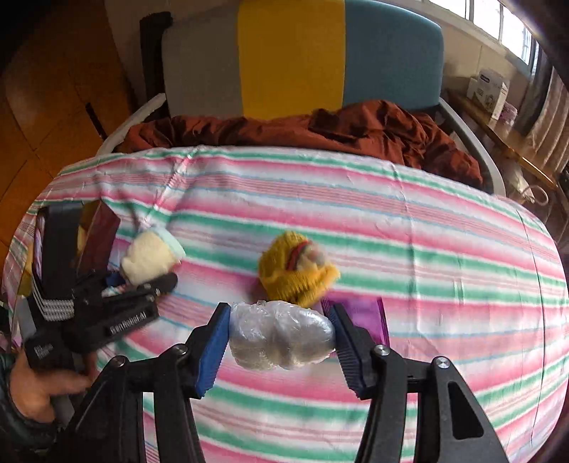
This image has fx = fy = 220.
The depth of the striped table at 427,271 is 0.21 m.
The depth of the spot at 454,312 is 0.18 m.
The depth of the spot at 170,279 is 0.21 m.
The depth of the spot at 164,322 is 0.20 m.
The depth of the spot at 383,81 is 0.52 m.
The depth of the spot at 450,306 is 0.19 m.
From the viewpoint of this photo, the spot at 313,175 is 0.29 m away.
